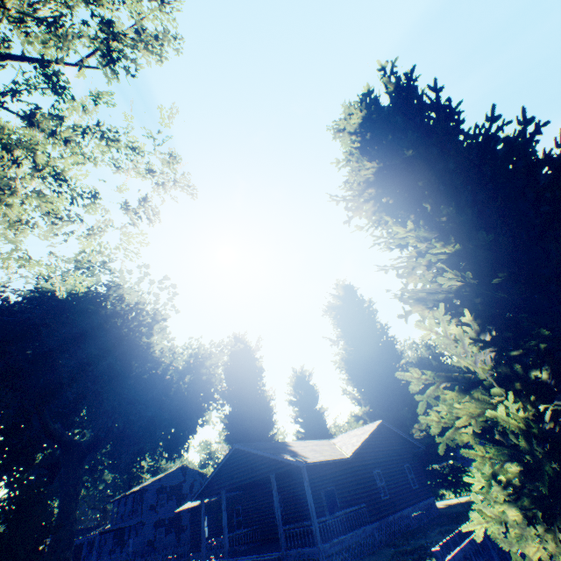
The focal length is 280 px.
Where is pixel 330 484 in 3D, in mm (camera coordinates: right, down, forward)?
(3374, 13884, 19109)

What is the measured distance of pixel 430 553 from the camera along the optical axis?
12.7 metres

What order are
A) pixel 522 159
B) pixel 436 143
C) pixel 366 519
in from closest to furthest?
pixel 522 159 < pixel 436 143 < pixel 366 519

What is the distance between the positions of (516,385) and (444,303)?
2.28 m

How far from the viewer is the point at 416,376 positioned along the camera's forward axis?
6.19 m

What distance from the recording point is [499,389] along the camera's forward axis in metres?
5.20

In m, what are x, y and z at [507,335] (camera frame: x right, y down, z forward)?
(4.02, 0.97, 4.96)

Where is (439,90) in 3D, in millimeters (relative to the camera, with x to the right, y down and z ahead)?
(4564, -5444, 8047)

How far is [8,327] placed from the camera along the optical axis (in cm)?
2825

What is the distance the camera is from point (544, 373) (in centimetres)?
530

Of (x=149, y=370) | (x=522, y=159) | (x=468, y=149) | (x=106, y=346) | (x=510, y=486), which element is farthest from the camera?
(x=149, y=370)

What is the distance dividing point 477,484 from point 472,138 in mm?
7775

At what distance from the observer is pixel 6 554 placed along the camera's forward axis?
17.4 m

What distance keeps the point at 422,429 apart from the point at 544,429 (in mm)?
32465

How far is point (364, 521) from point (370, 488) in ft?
7.06

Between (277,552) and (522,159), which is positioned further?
(277,552)

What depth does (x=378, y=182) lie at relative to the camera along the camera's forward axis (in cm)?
864

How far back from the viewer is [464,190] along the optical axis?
23.5ft

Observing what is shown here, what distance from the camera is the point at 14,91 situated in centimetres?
600

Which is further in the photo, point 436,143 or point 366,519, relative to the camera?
point 366,519

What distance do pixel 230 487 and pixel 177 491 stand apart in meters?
28.8

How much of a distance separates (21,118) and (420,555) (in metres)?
22.1
